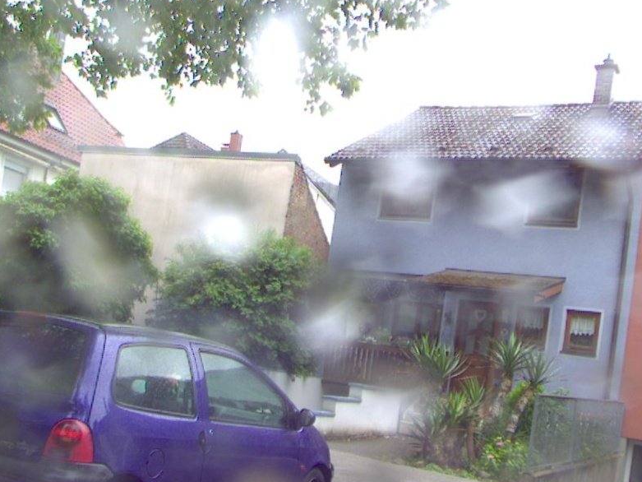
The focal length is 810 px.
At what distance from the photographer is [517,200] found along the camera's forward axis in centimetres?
1774

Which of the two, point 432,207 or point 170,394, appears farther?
point 432,207

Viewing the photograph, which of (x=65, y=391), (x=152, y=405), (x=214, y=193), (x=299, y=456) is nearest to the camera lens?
(x=65, y=391)

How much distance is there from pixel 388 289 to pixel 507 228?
3895mm

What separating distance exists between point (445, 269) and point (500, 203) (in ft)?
5.92

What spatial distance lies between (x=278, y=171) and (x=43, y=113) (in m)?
8.46

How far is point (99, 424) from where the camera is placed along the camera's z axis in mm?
4345

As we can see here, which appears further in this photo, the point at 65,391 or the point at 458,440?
the point at 458,440

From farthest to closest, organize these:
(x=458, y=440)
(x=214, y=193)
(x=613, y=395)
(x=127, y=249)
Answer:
(x=214, y=193) → (x=127, y=249) → (x=613, y=395) → (x=458, y=440)

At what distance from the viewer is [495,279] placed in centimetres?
1678

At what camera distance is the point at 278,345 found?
57.1 feet

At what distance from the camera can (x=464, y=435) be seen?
12088 millimetres

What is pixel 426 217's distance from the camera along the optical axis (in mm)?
18819

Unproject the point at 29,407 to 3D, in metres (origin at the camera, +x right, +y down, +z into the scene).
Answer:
(-1.62, 0.88, 4.39)

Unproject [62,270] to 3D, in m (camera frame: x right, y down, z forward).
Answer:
(-5.97, 0.64, 18.59)

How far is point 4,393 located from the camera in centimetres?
446

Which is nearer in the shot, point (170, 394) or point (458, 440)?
point (170, 394)

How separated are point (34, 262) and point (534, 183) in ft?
36.0

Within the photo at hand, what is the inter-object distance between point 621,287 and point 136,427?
1360cm

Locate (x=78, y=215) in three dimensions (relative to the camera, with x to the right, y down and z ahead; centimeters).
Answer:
(-523, -53, 1754)

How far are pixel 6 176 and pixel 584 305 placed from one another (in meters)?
20.0

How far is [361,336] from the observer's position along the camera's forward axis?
1849 centimetres

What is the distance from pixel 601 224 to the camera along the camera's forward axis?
55.0ft
